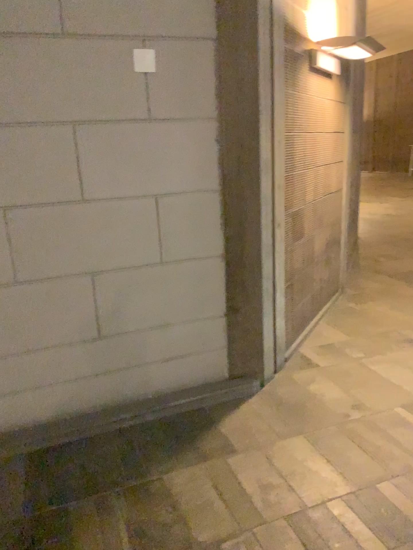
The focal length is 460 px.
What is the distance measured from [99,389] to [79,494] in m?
0.72

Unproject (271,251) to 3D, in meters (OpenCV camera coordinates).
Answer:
(0.41, -0.11, 2.83)

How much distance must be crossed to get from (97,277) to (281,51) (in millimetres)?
1737

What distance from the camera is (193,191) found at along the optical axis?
105 inches

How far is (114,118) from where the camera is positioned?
241cm

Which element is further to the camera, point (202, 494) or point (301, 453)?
point (301, 453)

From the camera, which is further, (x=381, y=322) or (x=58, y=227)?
(x=381, y=322)

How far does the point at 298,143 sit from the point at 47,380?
2.23 m

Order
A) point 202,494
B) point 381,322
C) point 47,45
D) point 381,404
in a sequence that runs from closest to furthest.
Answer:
point 202,494 → point 47,45 → point 381,404 → point 381,322

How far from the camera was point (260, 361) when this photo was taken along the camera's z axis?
2930mm

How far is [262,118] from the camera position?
102 inches

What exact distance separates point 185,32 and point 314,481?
2341 millimetres

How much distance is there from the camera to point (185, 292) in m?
2.79

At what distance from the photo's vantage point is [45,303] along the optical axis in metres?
2.50

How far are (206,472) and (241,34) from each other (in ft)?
7.38

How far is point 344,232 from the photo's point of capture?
466 cm

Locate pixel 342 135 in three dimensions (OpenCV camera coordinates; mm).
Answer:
(1268, -1243, 4250)

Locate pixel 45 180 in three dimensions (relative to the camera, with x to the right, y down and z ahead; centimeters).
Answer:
(-83, -46, 235)

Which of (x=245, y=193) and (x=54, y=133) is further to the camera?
(x=245, y=193)

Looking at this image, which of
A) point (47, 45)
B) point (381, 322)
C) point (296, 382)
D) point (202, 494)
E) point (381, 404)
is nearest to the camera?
point (202, 494)

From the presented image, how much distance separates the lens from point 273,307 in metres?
2.94

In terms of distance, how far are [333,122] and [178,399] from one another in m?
2.69

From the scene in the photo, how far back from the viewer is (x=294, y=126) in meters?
3.07
